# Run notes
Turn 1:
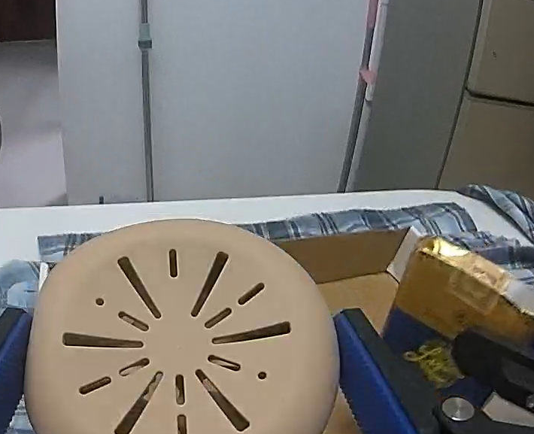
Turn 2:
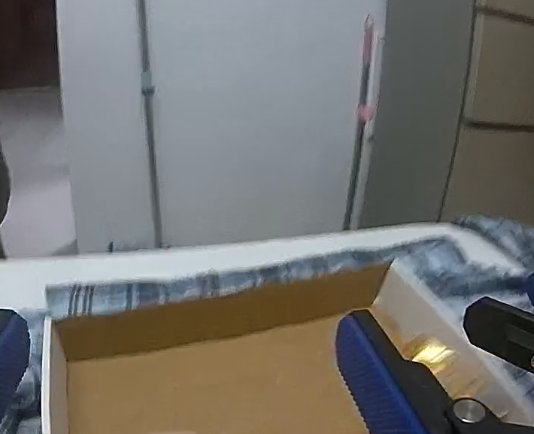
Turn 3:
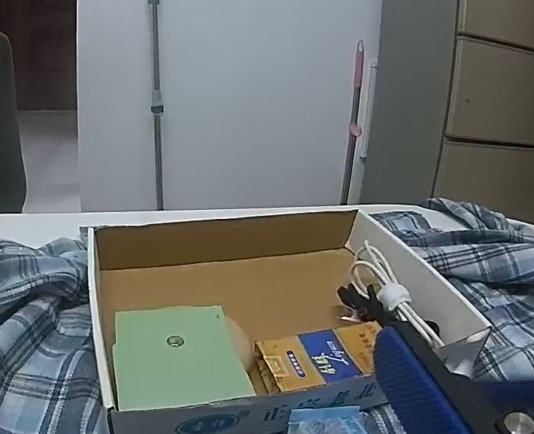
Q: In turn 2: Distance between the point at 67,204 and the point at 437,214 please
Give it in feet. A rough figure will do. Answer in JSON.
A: {"value_ft": 5}
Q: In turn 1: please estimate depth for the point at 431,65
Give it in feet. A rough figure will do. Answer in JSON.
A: {"value_ft": 4}
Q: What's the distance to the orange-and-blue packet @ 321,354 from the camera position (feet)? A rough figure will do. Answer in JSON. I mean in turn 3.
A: {"value_ft": 1}
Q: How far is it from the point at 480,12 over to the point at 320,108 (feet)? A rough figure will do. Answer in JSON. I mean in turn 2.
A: {"value_ft": 2}
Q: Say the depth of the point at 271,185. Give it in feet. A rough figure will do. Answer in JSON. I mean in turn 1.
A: {"value_ft": 5}
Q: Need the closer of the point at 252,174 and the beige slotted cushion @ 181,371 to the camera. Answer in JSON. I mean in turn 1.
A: {"value": "beige slotted cushion @ 181,371"}
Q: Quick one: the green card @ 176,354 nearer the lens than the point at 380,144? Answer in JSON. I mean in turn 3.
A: {"value": true}
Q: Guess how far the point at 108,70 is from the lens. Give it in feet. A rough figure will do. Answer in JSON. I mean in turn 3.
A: {"value_ft": 4}
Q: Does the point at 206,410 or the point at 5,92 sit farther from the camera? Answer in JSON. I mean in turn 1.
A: {"value": "point at 5,92"}
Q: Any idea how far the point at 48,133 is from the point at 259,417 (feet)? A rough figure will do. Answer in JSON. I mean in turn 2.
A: {"value_ft": 10}
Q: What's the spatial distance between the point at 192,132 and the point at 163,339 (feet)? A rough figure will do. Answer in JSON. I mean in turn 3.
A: {"value_ft": 4}
